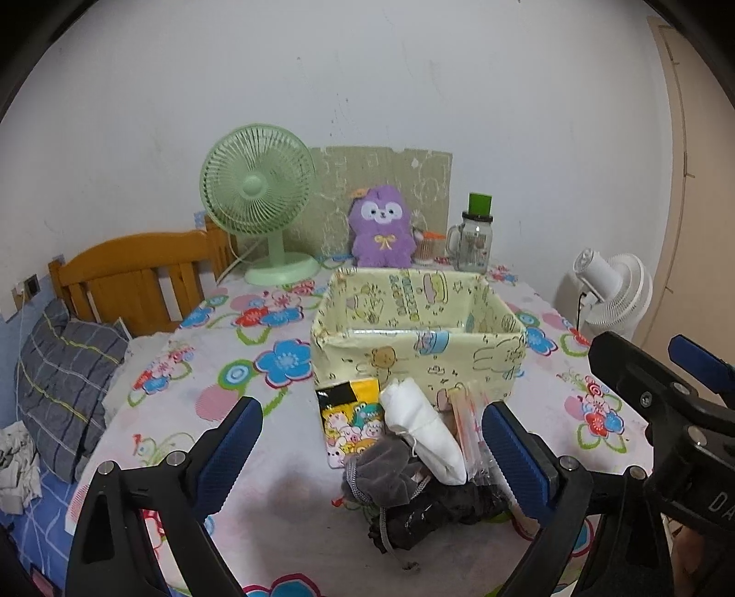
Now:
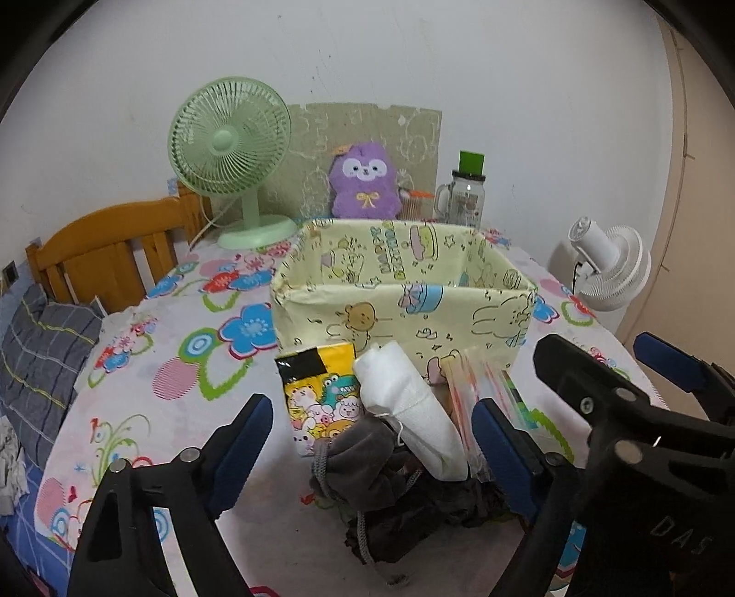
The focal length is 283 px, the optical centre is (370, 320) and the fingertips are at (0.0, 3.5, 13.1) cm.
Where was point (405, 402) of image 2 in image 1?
[418, 422]
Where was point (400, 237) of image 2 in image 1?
[415, 284]
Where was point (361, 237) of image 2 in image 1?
[381, 284]
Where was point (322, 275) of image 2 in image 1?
[347, 316]
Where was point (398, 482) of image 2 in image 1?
[412, 486]
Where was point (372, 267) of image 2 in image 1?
[390, 309]
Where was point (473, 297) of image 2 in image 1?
[474, 341]
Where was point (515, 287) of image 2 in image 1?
[510, 330]
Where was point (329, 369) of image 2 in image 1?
[358, 399]
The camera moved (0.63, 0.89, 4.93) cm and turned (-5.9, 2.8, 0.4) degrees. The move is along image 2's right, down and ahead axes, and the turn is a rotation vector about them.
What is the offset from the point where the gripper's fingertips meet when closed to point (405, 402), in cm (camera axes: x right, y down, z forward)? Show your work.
Match in image 1: (418, 422)
Lens distortion: too large to triangulate
Estimated depth ≈ 13.5 cm
Right of the camera ≈ 1.8 cm
Down from the camera ≈ 4.0 cm
From the fingertips = (right, down, depth) - fingertips = (1.8, 4.0, 13.5) - (0.0, 3.5, 13.1) = (1.8, 0.5, 0.4) cm
Between the fingers? yes
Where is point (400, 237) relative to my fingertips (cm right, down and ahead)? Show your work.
Match in image 1: (415, 284)
Lens distortion: too large to triangulate
Estimated depth ≈ 30.5 cm
Right of the camera ≈ 3.3 cm
Down from the camera ≈ -9.2 cm
From the fingertips = (right, down, depth) - fingertips = (3.3, -9.2, 30.5) - (0.0, 3.5, 13.1) = (3.3, -12.7, 17.4) cm
Between the fingers? no
